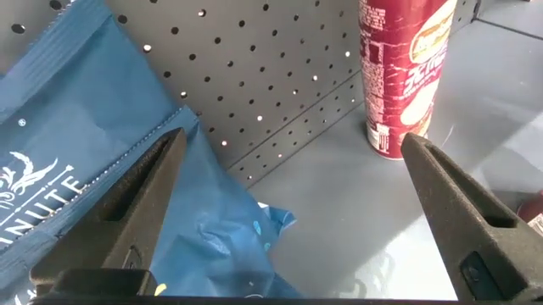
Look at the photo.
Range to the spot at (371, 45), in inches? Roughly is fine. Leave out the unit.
9
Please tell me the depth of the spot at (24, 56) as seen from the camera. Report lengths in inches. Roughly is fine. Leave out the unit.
5
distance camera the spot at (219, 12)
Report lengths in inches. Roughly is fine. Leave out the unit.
8
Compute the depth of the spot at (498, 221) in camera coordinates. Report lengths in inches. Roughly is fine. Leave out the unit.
3
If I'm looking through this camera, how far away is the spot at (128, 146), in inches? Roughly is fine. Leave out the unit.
7
